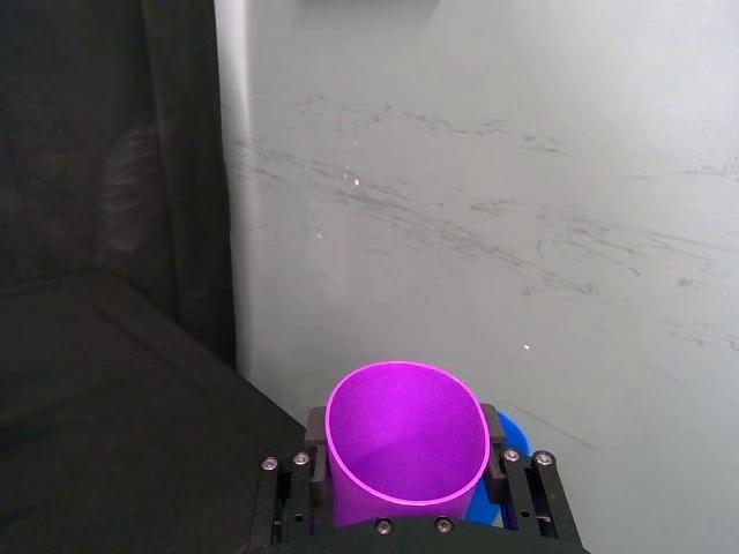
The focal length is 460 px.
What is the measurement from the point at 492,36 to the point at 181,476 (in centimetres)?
54.4

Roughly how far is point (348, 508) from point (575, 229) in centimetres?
43.4

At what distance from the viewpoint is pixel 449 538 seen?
0.333 ft

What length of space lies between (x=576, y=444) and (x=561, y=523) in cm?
48.8

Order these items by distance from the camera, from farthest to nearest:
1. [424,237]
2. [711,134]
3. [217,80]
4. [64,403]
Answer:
1. [217,80]
2. [424,237]
3. [64,403]
4. [711,134]

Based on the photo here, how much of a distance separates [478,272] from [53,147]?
64.1 cm

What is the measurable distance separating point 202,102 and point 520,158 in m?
0.560

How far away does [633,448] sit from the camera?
49.8cm

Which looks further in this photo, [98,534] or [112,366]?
[112,366]

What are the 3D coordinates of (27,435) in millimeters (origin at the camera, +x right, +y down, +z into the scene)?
(-321, 149, 424)

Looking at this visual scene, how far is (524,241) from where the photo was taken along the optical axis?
0.532 m

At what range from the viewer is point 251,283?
102.2 centimetres

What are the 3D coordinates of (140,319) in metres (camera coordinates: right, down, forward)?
(-0.318, 0.058, 0.630)

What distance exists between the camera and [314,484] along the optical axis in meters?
0.136

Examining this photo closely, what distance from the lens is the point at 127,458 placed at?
409 millimetres

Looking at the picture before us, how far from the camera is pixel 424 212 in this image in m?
0.627

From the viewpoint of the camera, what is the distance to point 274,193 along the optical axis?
876mm

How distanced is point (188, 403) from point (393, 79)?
47.8cm

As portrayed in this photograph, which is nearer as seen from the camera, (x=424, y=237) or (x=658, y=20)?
(x=658, y=20)

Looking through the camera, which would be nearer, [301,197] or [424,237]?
[424,237]

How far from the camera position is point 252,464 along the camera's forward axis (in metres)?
0.415

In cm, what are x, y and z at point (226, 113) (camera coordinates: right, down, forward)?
(-27.3, -31.7, 87.3)

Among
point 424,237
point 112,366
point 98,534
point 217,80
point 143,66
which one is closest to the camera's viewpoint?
point 98,534
